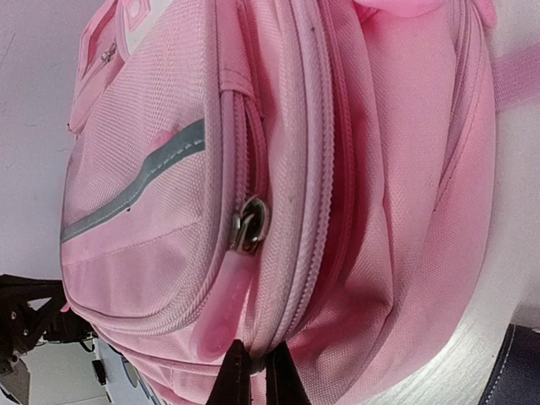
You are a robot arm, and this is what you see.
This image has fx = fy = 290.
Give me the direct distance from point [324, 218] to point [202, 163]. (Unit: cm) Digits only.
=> 4.4
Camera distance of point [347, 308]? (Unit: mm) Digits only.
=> 106
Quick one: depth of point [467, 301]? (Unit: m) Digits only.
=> 0.114
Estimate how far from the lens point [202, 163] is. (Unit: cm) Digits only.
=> 9.6
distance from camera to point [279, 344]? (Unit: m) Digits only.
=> 0.084
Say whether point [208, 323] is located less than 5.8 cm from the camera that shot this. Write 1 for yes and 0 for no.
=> 0
